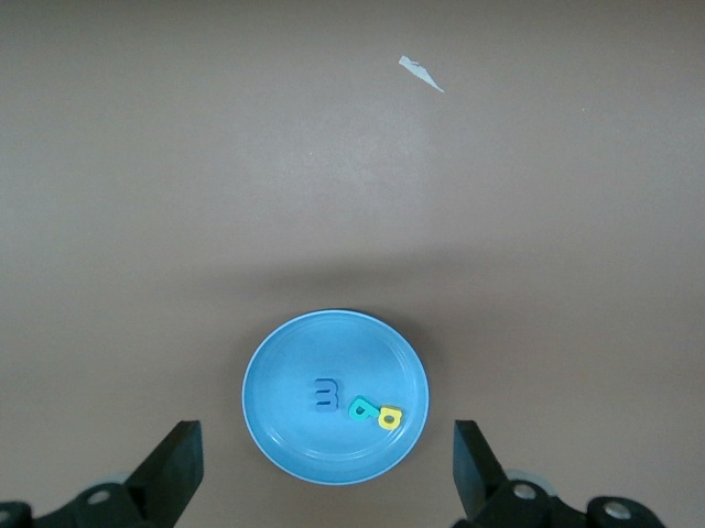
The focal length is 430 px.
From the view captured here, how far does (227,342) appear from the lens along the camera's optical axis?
1.531 feet

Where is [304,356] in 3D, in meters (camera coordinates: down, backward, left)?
(0.096, -0.463, 0.056)

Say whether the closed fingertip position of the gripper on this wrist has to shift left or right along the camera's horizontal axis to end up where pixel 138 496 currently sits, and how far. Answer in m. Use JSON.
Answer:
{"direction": "left", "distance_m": 0.047}

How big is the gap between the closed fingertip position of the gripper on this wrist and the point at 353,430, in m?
0.331

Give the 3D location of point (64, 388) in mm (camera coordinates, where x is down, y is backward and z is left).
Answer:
(135, -474, 327)

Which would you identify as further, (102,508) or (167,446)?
(167,446)

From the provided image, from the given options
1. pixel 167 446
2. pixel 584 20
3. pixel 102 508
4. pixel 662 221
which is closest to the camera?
pixel 102 508

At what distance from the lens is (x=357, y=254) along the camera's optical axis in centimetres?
45.3

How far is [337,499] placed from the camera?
0.495 m

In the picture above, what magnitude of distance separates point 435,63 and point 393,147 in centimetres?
9.2

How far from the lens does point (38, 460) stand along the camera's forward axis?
1.597 feet

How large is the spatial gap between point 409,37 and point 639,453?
0.524m

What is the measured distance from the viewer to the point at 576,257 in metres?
0.454

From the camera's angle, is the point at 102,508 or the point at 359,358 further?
the point at 359,358

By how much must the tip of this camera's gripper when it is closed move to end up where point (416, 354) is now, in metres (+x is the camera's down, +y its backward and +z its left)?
(0.026, -0.274, -0.073)

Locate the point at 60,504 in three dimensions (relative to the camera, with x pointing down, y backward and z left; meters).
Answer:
(0.275, -0.495, 0.345)

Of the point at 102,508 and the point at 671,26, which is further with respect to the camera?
the point at 671,26

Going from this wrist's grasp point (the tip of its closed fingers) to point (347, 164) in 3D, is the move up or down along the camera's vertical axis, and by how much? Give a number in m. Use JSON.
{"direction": "up", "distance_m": 0.170}

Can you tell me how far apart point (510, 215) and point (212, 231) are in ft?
1.030

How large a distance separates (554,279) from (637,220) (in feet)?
0.346

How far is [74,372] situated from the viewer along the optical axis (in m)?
0.471

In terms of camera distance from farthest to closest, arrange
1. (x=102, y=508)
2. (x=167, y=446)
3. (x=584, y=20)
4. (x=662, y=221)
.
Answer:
1. (x=662, y=221)
2. (x=584, y=20)
3. (x=167, y=446)
4. (x=102, y=508)

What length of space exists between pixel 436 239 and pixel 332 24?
0.239 m

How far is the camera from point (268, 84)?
42.7 cm

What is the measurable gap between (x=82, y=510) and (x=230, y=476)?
17.33 inches

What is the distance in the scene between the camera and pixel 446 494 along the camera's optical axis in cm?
49.4

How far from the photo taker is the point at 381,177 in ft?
1.446
